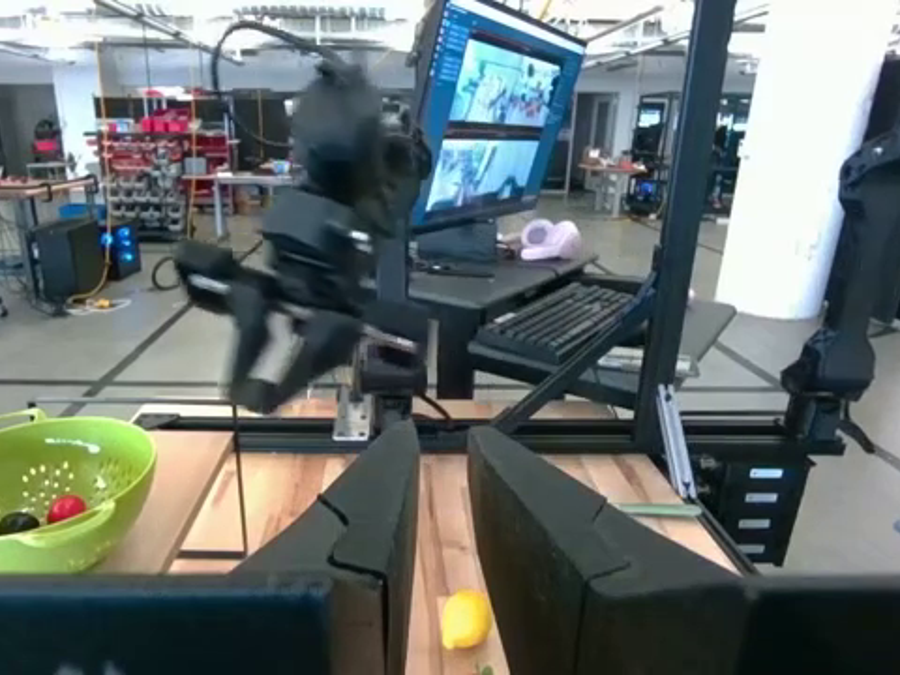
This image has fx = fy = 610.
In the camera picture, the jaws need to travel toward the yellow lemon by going down.
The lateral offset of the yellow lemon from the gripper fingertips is five centimetres right.
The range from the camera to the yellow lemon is forty-six centimetres.
